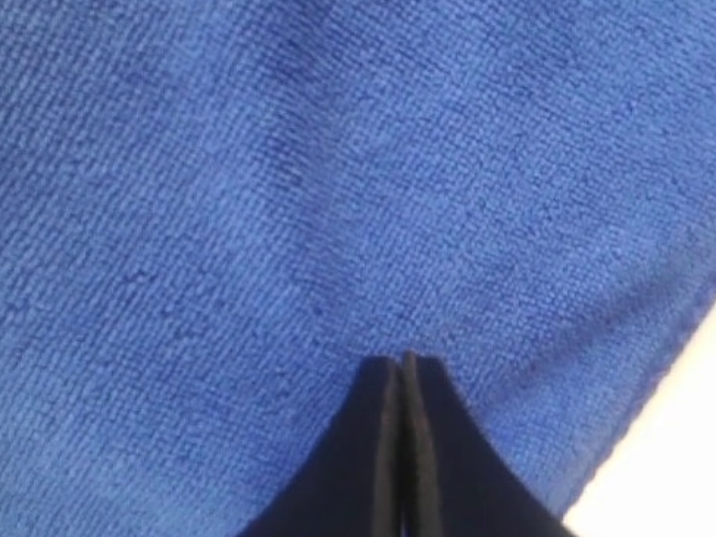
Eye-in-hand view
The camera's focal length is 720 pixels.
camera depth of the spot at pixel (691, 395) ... 135 millimetres
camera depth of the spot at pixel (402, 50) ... 112 millimetres
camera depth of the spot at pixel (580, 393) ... 131 millimetres
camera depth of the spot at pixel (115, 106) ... 106 millimetres
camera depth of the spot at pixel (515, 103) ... 117 millimetres
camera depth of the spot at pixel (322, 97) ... 111 millimetres
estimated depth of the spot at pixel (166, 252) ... 114 millimetres
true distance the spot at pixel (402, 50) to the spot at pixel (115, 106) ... 44 millimetres
